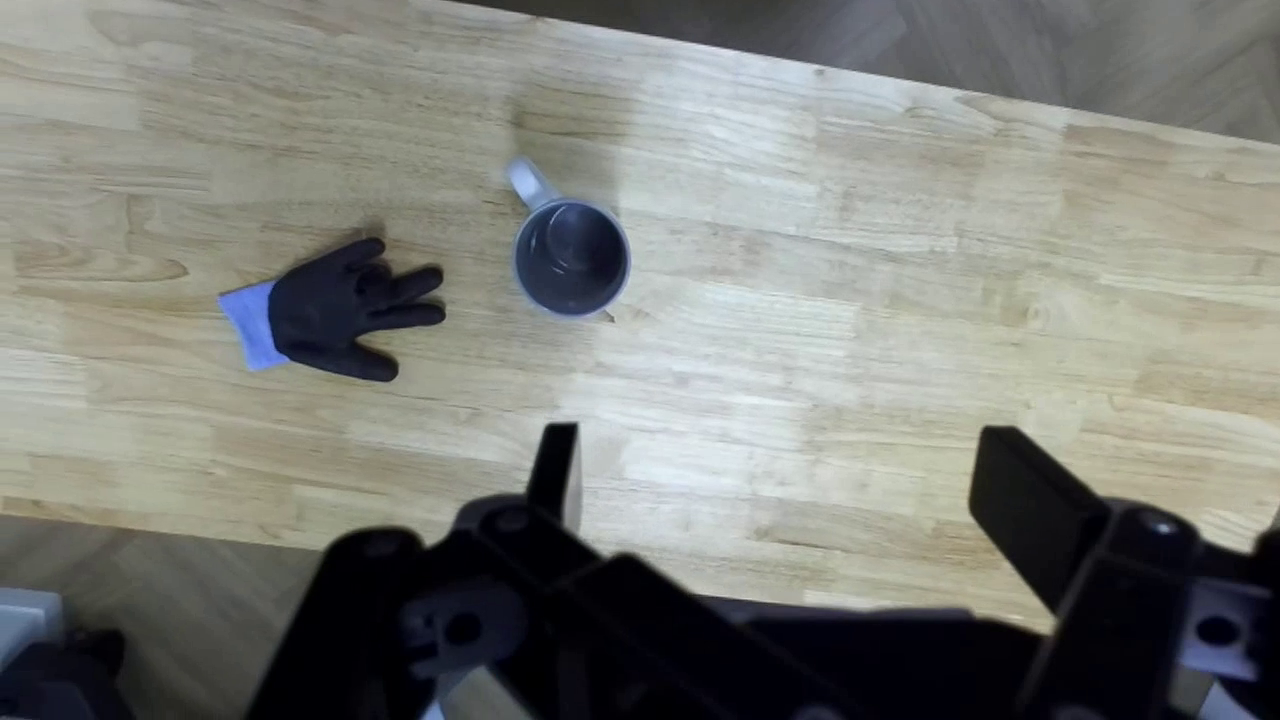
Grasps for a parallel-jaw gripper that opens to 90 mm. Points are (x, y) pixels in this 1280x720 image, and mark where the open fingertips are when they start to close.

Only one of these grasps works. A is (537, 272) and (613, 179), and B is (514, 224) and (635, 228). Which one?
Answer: B

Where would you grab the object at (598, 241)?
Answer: [[507, 252], [625, 293]]

